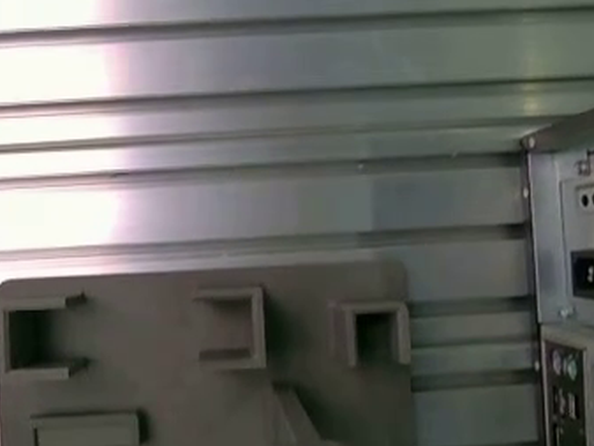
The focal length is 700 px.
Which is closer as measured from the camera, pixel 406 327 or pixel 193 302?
pixel 406 327

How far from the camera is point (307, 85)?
15.12 inches

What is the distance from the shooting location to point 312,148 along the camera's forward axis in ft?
1.256

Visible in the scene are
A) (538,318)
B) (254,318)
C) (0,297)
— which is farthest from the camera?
(538,318)

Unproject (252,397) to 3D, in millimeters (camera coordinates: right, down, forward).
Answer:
(-24, 92, 366)

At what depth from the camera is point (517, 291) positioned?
0.390 m

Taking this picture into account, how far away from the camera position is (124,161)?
373 mm

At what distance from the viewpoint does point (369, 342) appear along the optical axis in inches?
14.37

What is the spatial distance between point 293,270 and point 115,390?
11.3 cm

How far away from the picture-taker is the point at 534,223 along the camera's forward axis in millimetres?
383

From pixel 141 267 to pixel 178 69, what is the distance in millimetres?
109

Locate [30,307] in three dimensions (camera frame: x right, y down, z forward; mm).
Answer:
(-126, 40, 322)

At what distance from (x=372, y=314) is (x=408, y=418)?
0.063 metres

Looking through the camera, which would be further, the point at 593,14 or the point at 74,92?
the point at 593,14

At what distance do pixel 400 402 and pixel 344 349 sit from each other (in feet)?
0.187

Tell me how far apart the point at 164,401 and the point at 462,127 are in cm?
21.9

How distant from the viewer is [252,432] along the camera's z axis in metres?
0.365

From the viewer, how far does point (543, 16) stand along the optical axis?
15.83 inches

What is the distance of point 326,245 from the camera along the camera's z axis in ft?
1.251

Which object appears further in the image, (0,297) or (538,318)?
(538,318)

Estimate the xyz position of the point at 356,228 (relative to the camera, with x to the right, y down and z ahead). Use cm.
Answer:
(3.2, 0.3, 38.3)

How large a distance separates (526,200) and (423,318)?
8.5 cm

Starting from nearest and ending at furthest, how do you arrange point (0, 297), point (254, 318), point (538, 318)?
point (254, 318) → point (0, 297) → point (538, 318)
